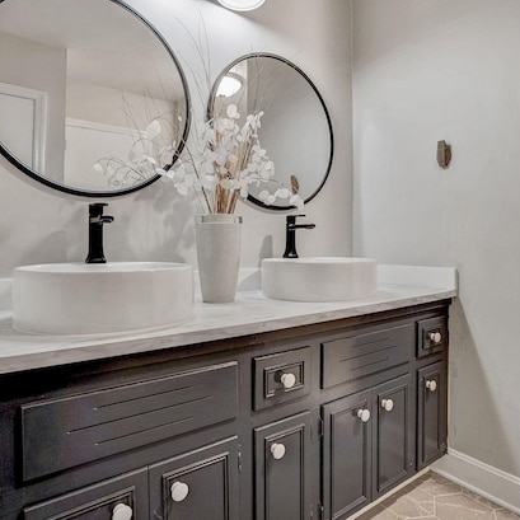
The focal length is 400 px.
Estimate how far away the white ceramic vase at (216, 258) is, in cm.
139.6
